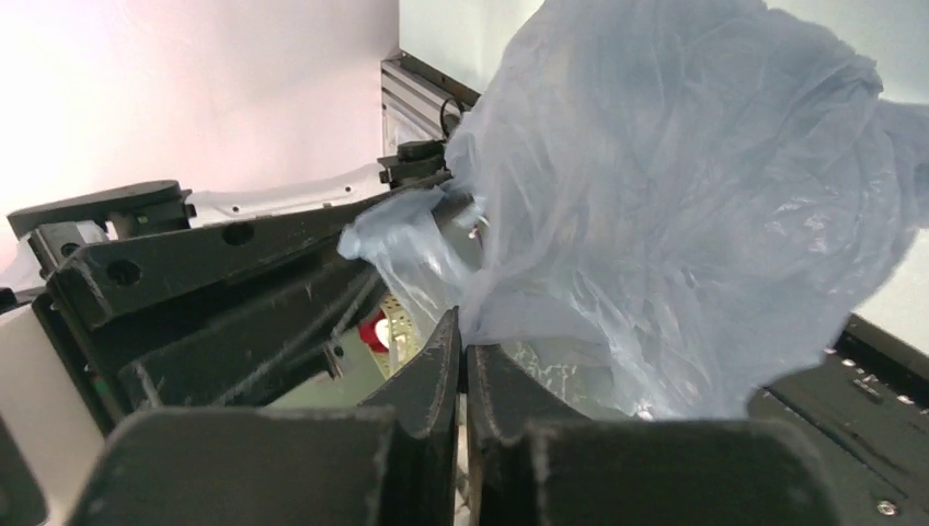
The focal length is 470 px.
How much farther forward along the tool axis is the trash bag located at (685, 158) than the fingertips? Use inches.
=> 1.6 in
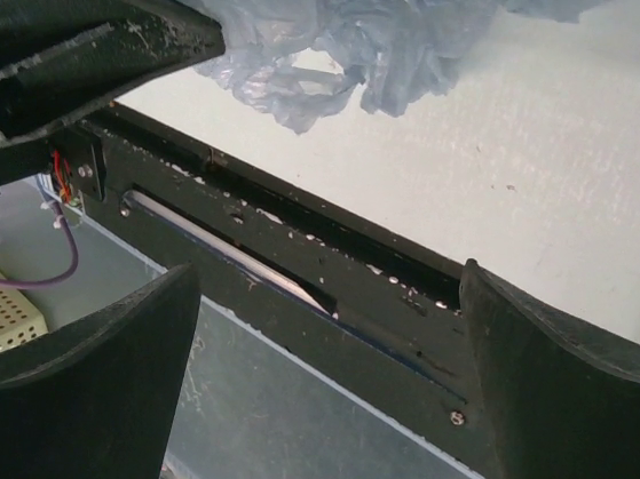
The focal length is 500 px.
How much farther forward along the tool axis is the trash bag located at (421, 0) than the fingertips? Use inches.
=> 5.1 in
